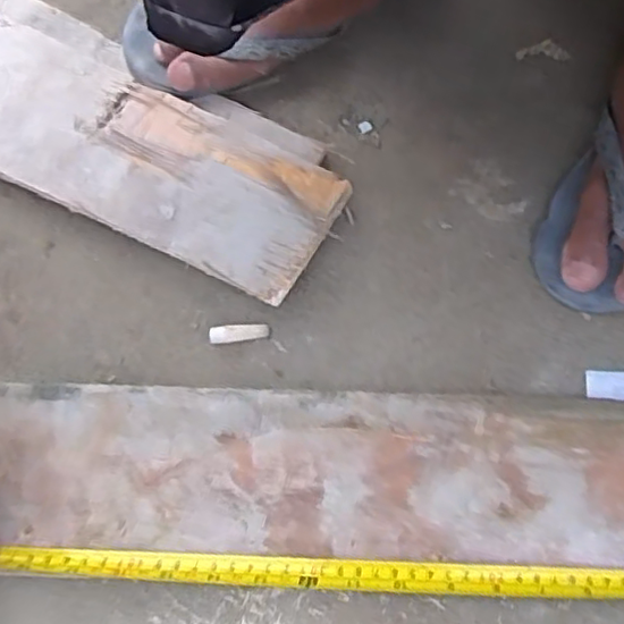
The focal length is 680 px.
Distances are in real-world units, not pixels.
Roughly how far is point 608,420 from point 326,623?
20.1 cm

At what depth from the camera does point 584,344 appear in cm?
43.2

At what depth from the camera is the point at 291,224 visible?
1.482 feet

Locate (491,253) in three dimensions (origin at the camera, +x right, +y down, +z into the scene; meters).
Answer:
(0.124, -0.040, 0.455)

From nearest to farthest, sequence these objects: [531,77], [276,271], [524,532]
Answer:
[524,532], [276,271], [531,77]

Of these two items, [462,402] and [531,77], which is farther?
[531,77]

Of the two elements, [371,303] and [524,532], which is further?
[371,303]

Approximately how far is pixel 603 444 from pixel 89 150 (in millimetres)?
384

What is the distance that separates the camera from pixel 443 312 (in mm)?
454

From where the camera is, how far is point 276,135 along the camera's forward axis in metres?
0.48

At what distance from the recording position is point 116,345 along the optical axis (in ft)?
1.56

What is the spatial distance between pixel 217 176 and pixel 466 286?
7.24 inches

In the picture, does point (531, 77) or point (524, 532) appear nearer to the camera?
point (524, 532)

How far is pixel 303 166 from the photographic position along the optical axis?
0.47 meters

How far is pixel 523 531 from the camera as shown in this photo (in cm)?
40.5

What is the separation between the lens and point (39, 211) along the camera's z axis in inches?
19.62

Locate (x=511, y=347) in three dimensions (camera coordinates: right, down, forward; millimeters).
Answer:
(131, 23, 438)

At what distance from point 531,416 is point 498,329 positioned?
60 mm

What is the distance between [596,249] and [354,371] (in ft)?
0.57

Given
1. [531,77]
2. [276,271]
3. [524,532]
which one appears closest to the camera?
[524,532]

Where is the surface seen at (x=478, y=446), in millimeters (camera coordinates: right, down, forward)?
(101, 79, 414)

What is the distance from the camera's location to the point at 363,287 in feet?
1.50

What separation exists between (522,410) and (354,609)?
0.482 ft
